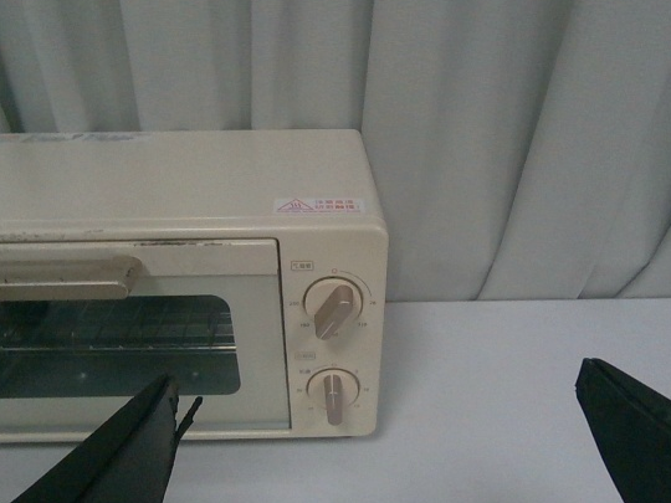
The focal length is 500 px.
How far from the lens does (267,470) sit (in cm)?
37.4

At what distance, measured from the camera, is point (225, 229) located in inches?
10.90

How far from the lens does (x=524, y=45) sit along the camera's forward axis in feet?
1.382

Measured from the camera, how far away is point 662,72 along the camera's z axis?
40.7cm

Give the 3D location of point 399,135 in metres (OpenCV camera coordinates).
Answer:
(0.057, -0.103, 0.447)

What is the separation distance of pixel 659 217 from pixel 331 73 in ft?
1.183

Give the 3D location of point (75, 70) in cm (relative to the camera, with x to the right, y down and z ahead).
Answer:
(-22.4, -15.6, 41.9)

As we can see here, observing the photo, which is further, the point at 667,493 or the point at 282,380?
the point at 282,380

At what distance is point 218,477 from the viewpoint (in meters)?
0.368

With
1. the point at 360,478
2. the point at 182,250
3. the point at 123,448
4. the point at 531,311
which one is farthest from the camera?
the point at 531,311

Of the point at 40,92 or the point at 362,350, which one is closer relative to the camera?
the point at 362,350

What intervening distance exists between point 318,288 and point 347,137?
0.589 ft

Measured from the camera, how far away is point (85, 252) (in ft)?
0.894

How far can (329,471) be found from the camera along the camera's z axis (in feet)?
1.226

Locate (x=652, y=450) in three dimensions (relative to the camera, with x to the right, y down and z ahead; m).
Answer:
(0.052, 0.033, 0.081)

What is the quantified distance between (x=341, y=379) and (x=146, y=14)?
1.060 ft

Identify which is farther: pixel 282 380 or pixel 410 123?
pixel 410 123

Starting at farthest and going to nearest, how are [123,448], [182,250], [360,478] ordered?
[360,478] > [182,250] > [123,448]

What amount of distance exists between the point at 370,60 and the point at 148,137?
7.93 inches

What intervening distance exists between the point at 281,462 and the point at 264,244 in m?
0.196

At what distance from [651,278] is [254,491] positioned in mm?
477

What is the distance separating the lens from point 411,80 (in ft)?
1.375

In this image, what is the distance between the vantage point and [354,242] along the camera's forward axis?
0.284 meters
